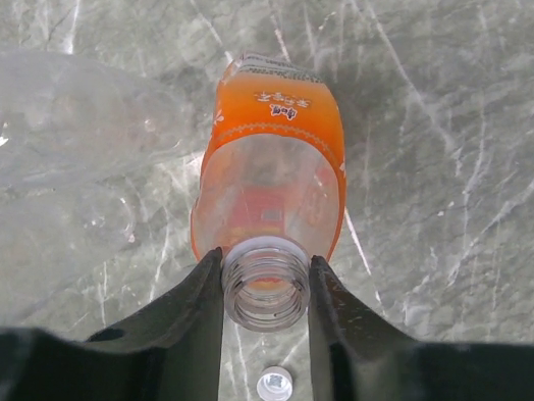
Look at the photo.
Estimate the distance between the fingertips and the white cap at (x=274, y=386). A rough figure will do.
25cm
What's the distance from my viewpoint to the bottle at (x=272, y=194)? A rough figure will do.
15cm
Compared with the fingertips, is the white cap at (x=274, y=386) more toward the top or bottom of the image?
bottom
